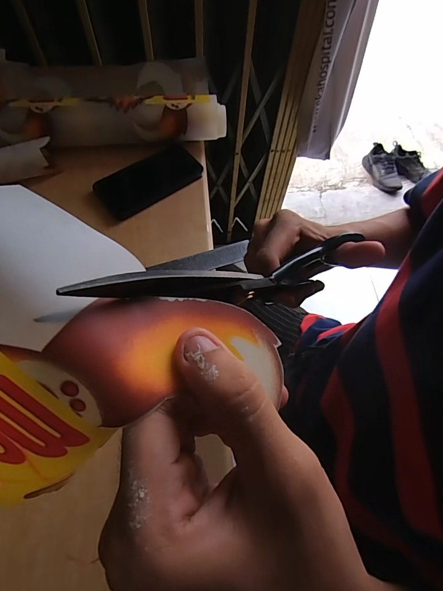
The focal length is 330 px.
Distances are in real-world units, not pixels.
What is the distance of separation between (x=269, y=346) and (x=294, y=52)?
0.854 metres

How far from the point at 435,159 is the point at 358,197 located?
1.759 ft

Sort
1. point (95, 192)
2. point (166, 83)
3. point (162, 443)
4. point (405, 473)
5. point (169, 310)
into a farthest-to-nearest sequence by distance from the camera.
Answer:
1. point (166, 83)
2. point (95, 192)
3. point (405, 473)
4. point (169, 310)
5. point (162, 443)

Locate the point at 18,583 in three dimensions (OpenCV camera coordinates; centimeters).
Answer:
(-17.9, 25.4, 29.3)

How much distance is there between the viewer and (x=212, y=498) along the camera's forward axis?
0.101 metres

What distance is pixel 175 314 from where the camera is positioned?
0.123m

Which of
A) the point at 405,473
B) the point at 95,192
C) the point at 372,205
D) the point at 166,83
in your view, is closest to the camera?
the point at 405,473

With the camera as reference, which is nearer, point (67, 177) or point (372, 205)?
point (67, 177)

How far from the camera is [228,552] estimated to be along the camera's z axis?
0.092 metres

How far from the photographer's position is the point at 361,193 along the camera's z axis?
1520 mm

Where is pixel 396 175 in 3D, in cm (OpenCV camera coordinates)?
(80.9, -55.1, 153.4)

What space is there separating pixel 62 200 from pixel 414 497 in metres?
0.514

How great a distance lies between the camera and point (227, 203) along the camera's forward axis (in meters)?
1.156

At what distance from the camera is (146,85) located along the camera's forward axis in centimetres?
58.5

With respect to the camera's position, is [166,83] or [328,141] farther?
[328,141]

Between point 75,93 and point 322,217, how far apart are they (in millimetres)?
1114

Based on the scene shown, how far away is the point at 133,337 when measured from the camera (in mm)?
109

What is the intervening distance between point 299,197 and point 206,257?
116.4 cm

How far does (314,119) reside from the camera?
0.711m

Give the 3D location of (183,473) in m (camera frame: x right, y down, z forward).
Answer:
(-0.012, 0.054, 0.100)

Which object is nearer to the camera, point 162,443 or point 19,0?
point 162,443

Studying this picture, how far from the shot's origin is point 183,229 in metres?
0.470
